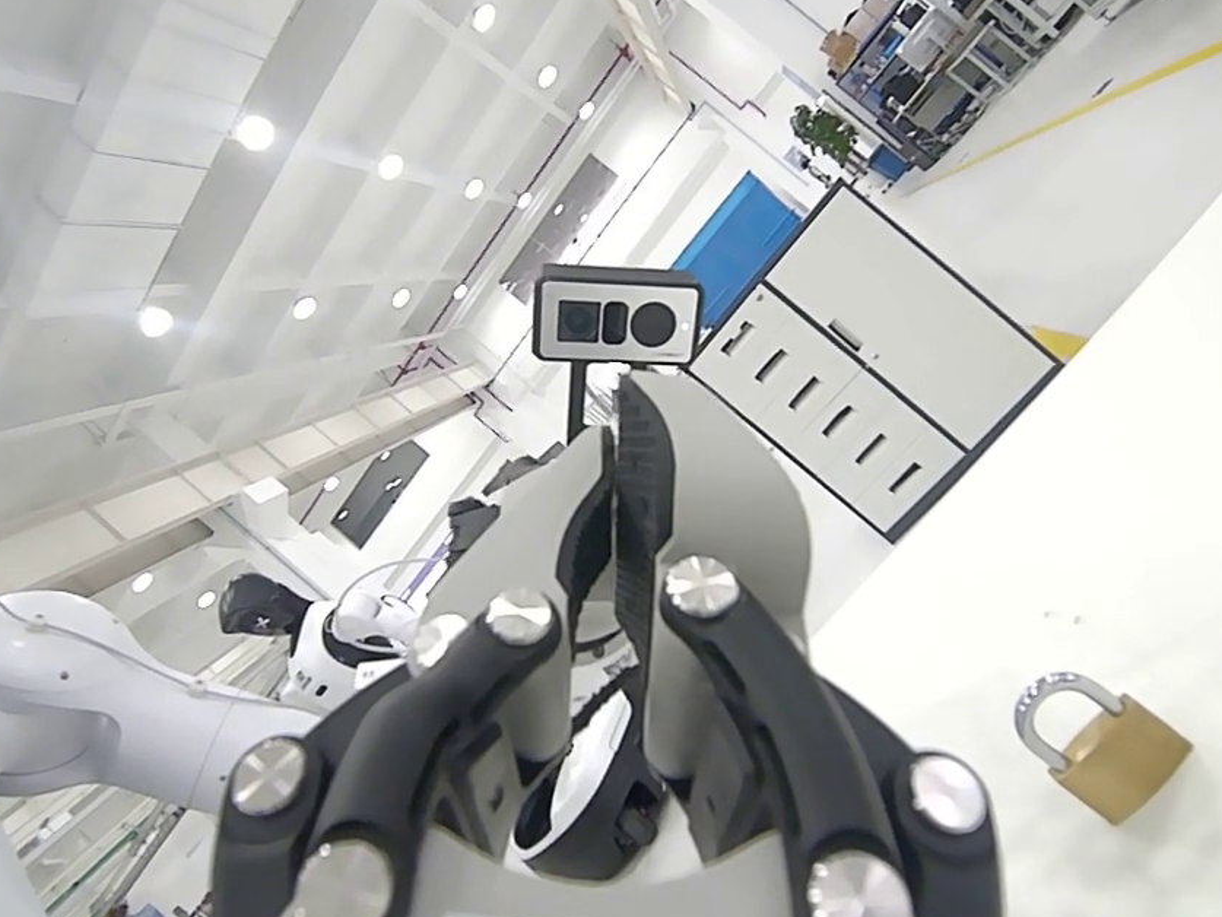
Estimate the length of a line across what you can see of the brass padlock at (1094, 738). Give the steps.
Actual size ~ 4.4 cm
Opposite edges: (1058, 785), (1128, 695)
Size in the image = sqrt((1128 - 1058)**2 + (785 - 695)**2) = 114 px
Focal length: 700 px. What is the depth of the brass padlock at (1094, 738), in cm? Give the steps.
Depth = focal length * actual size / size in the image = 700 * 4.4 / 114 = 27.0 cm
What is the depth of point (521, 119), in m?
6.742
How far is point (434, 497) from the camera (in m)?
7.660
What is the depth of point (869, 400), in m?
2.189
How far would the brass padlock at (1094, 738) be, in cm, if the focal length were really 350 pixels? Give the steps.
Depth = focal length * actual size / size in the image = 350 * 4.4 / 114 = 13.5 cm
